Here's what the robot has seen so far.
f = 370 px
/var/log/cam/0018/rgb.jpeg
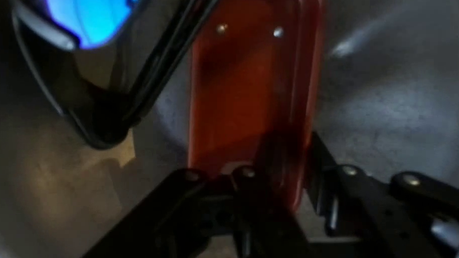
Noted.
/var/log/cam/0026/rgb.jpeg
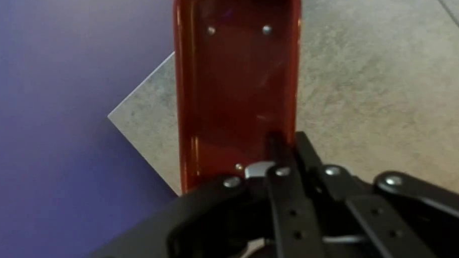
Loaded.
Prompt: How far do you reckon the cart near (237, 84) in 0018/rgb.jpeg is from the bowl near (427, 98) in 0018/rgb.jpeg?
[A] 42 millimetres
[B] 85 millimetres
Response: B

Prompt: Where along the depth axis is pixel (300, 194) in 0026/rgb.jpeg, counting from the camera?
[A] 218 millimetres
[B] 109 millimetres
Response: B

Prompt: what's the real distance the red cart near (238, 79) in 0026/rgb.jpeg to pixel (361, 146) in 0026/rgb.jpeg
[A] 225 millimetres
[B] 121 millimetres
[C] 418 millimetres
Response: B

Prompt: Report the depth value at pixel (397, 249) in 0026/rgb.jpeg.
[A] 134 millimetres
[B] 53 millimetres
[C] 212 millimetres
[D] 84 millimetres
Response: D

